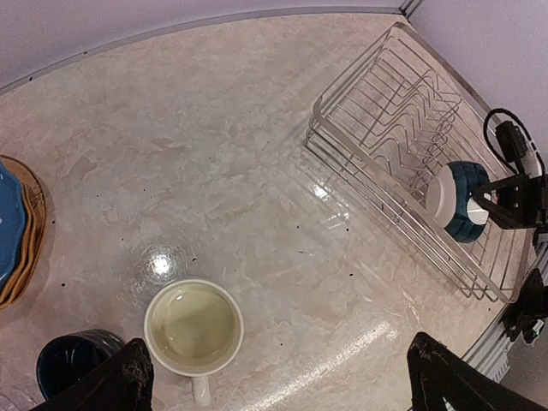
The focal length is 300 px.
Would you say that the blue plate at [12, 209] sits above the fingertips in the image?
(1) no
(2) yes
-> 2
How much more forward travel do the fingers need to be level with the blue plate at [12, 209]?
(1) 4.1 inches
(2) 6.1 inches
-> 2
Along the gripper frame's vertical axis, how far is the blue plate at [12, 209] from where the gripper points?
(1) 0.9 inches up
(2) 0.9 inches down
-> 2
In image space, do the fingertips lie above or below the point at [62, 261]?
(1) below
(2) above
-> 1
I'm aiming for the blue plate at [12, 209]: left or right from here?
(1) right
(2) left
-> 2
